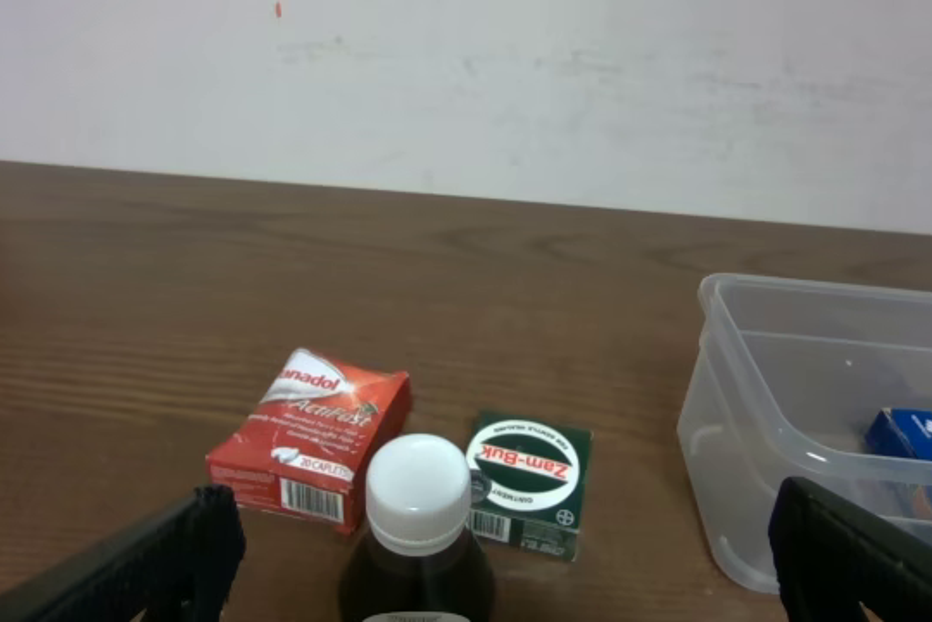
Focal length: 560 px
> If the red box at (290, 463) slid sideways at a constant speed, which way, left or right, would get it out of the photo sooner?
left
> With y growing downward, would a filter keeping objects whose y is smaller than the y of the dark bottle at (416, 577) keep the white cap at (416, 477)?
yes
